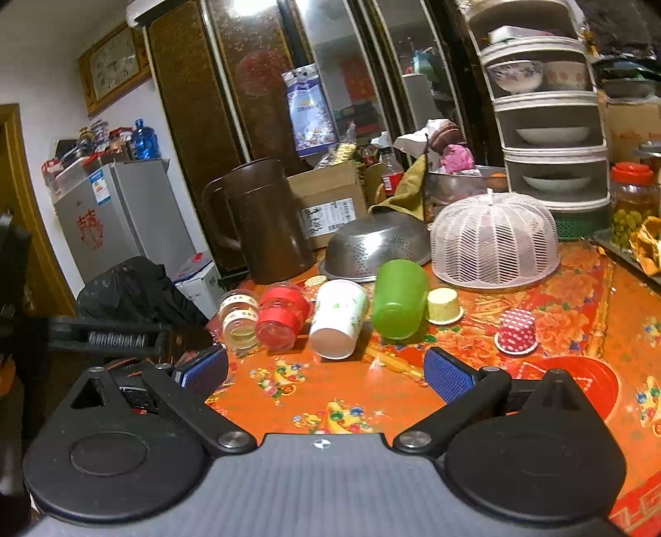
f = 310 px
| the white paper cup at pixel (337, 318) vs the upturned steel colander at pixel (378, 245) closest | The white paper cup |
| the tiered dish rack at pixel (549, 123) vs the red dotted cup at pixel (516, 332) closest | The red dotted cup |
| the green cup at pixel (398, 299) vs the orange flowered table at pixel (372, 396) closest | The orange flowered table |
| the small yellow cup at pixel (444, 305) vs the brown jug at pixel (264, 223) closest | The small yellow cup |
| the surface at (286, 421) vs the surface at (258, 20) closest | The surface at (286, 421) |
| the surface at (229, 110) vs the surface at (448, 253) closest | The surface at (448, 253) |
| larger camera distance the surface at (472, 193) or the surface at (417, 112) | The surface at (417, 112) |
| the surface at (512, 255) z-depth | 35.1 centimetres |
